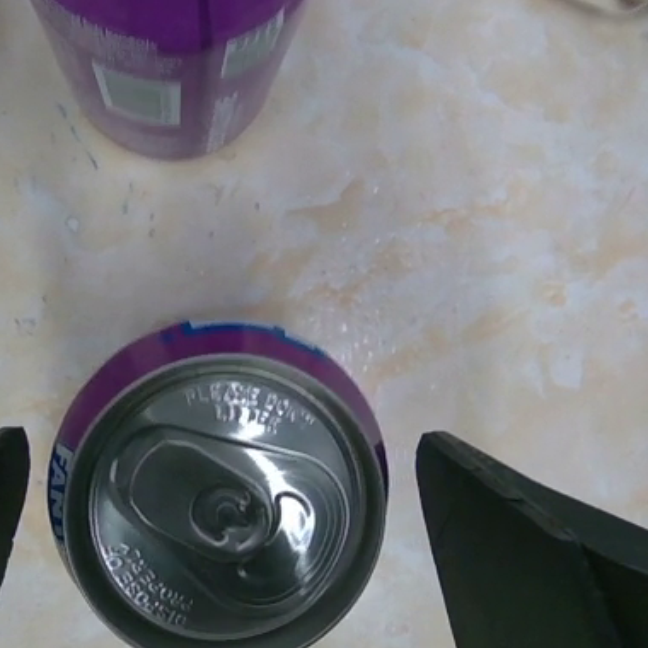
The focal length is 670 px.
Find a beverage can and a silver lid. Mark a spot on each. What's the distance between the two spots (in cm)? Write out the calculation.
Beverage can: at (217, 466), depth ≈ 11.0 cm
Silver lid: at (229, 503), depth ≈ 11.0 cm
Offset across the image ≈ 0.7 cm
Depth offset = 11.0 − 11.0 = 0.0 cm
Total distance = √(offset across the image² + depth offset²) = √(0.7² + 0.0²) = 0.7 cm
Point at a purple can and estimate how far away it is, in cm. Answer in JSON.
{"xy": [171, 34], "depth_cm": 11.9}
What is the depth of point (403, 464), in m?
0.232
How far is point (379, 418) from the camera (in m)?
0.230
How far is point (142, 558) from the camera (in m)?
0.112
